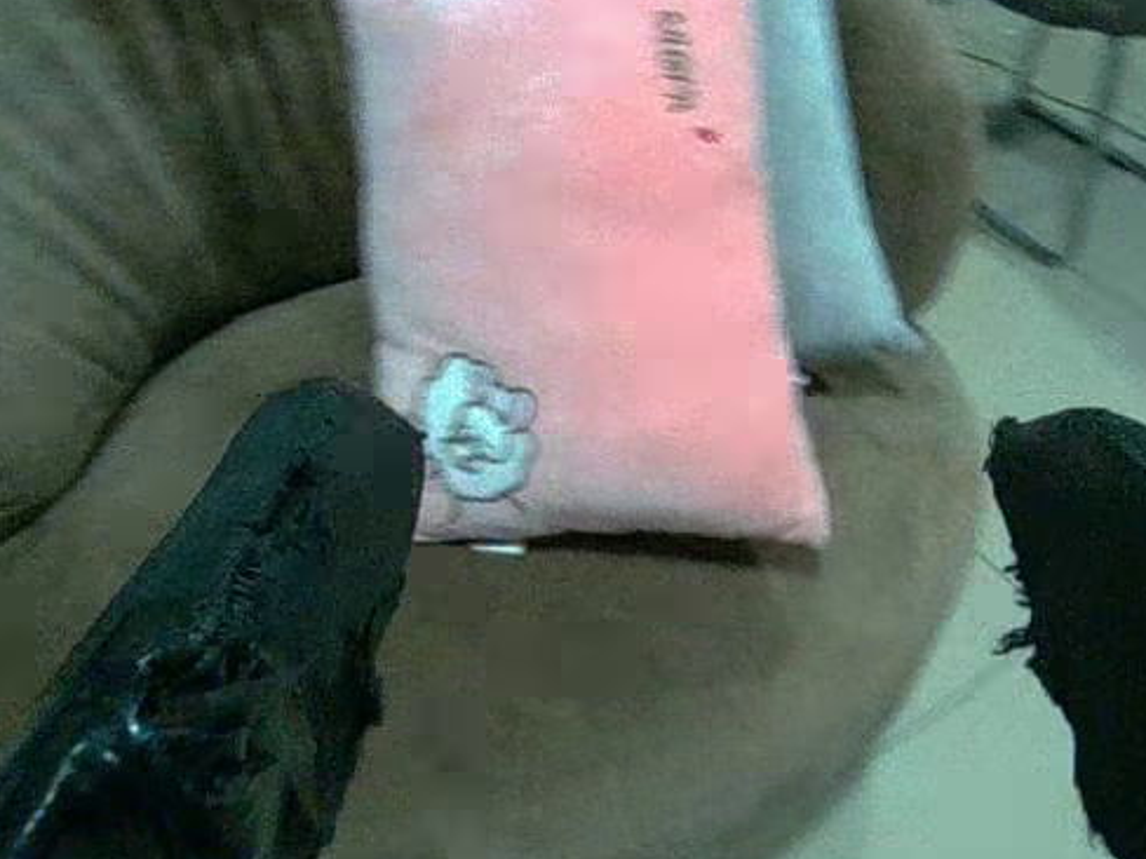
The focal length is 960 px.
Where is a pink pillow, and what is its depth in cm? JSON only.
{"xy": [590, 242], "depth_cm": 53.3}
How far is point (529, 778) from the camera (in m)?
0.511
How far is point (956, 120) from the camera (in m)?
0.722
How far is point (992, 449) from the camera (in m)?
0.107
